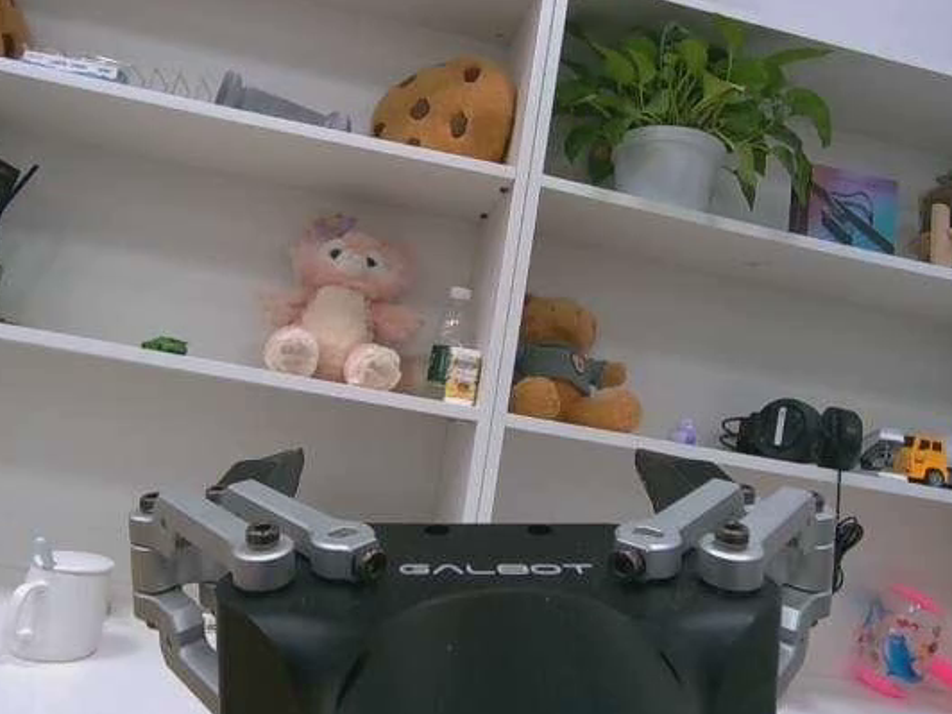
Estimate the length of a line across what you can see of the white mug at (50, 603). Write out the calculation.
Physical span ≈ 10.1 cm
Opposite edges: (14, 594), (106, 617)
Span in pixels = √((106 − 14)² + (617 − 594)²) = 95 px
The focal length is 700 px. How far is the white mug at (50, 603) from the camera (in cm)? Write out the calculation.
Depth = focal length × physical span / span in pixels = 700 × 10.1 / 95 = 74.4 cm
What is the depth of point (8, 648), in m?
0.724
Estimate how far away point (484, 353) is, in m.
0.994
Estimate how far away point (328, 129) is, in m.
0.969
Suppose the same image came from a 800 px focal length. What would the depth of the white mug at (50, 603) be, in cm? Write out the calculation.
Depth = focal length × physical span / span in pixels = 800 × 10.1 / 95 = 85.1 cm
